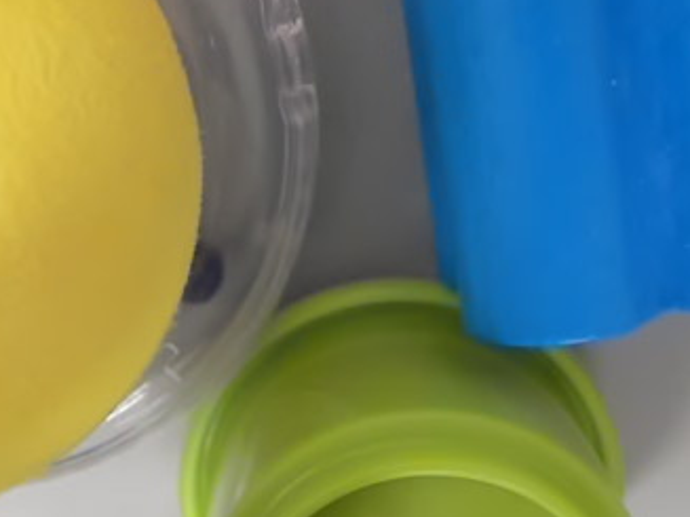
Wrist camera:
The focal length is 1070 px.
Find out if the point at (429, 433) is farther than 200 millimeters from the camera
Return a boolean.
false
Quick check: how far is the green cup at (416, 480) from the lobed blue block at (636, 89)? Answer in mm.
42
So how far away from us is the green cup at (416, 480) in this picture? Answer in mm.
106
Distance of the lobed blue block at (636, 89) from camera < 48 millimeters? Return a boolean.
false
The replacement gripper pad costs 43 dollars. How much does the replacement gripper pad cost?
43 dollars
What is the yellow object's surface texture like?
Slightly bumpy or dimpled
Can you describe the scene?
A rounded yellow object sits in a clear plastic container on the left, with a blue object with rounded sides at the upper right. A lime green, round, hollow item is at the bottom, and everything is on a plain grey surface.
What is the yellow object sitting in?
A clear plastic container
